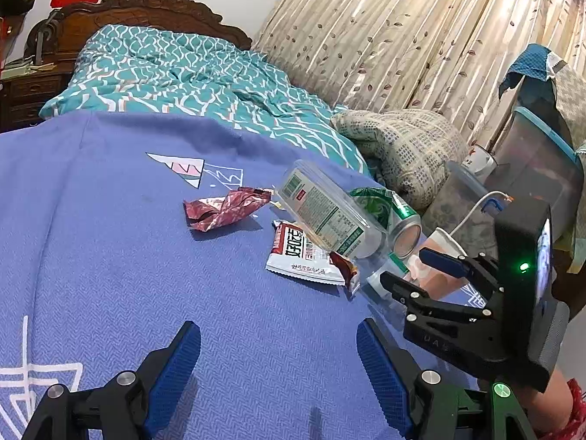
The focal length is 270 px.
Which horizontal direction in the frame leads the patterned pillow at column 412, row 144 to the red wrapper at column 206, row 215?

left

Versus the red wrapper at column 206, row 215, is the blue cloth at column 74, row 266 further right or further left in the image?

left

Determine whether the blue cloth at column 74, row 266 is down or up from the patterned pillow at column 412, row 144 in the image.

down

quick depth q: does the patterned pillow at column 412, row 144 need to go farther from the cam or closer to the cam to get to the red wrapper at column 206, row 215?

closer

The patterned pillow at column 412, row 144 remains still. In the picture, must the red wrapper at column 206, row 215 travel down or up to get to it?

up

